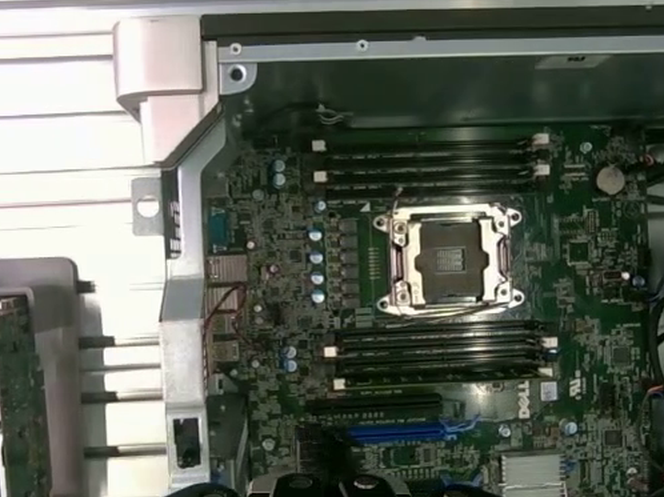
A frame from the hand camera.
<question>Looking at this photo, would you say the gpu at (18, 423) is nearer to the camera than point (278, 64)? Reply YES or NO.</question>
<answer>NO</answer>
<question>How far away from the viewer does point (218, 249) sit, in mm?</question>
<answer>Close to 343 millimetres.</answer>
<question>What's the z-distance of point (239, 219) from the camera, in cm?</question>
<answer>35.2 centimetres, roughly.</answer>
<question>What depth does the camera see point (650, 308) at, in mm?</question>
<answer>About 378 millimetres.</answer>
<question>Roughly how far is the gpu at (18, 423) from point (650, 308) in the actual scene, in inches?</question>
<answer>My estimate is 16.5 inches.</answer>
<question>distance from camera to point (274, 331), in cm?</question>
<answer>It's roughly 35.1 centimetres from the lens.</answer>
